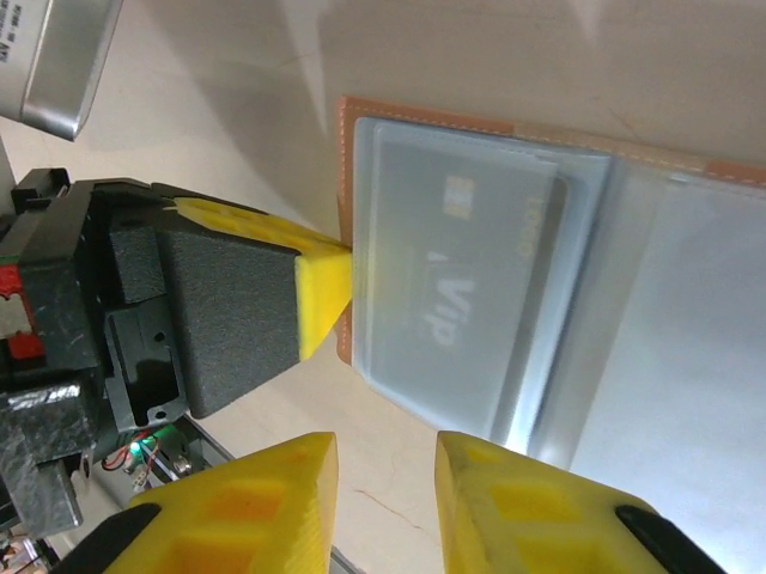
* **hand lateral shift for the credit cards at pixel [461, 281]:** 21 millimeters right
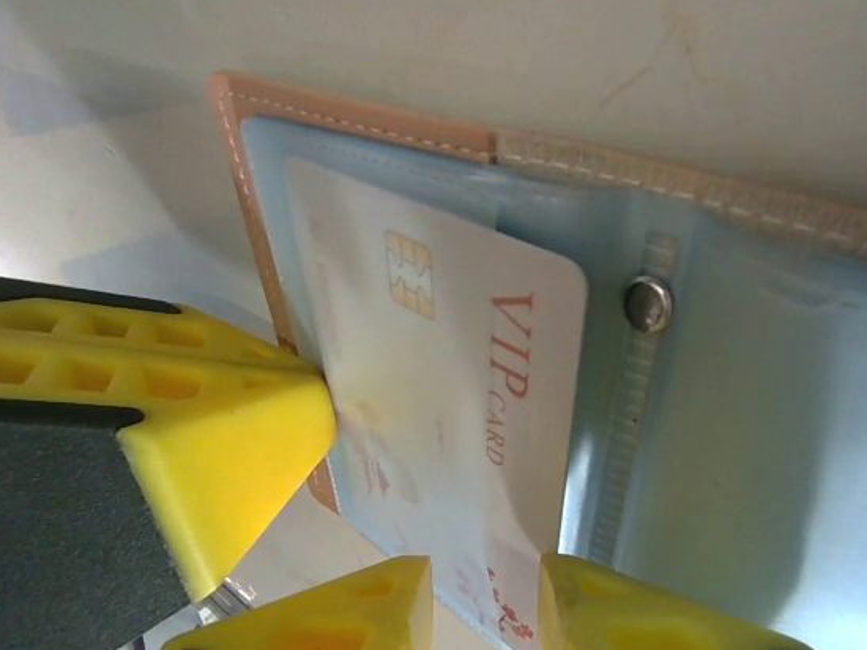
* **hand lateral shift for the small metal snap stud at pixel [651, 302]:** 19 millimeters right
